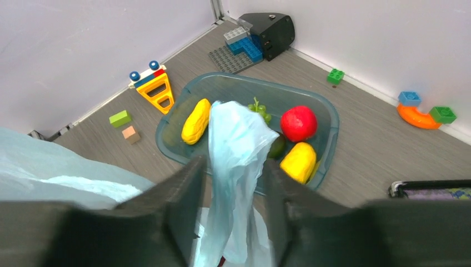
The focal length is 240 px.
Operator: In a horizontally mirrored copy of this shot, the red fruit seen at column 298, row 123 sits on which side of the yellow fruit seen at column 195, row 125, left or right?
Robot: left
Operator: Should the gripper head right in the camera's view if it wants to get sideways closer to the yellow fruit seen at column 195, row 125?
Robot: no
